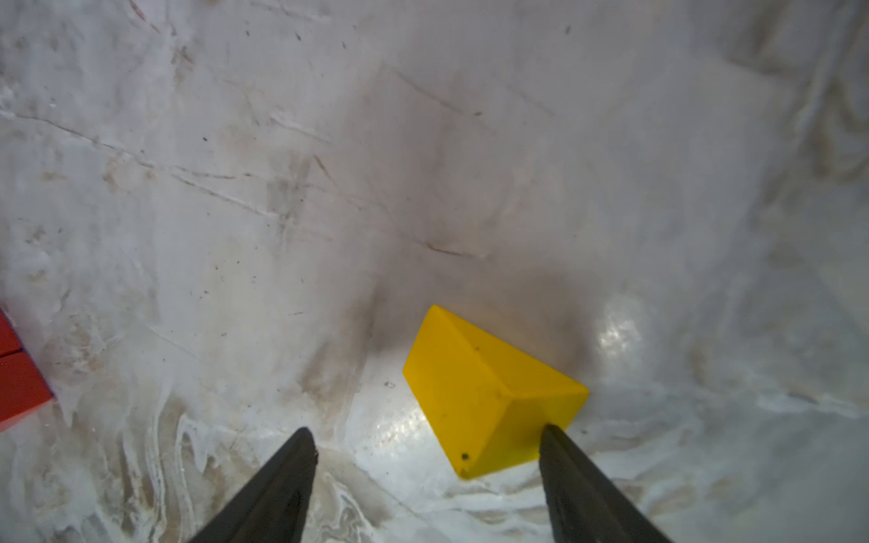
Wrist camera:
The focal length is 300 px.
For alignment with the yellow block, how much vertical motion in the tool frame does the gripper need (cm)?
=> 2.4cm up
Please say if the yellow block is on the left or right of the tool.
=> Right
